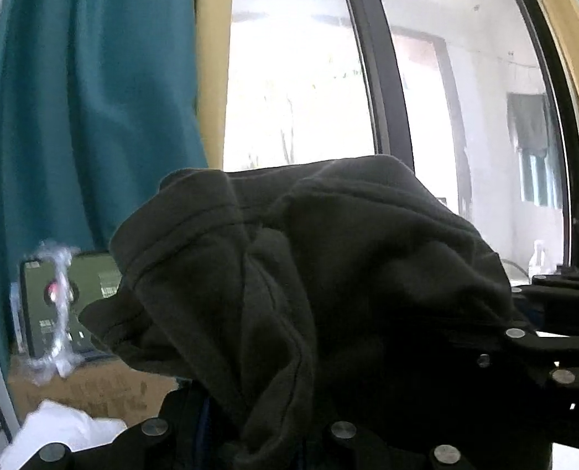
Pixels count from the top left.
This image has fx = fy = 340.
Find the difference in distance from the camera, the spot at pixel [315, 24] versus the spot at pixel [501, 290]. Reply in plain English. About 24.6in.
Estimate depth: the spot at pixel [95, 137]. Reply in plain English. 18.8in from the camera.
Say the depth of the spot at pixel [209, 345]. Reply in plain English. I'd say 3.6in.
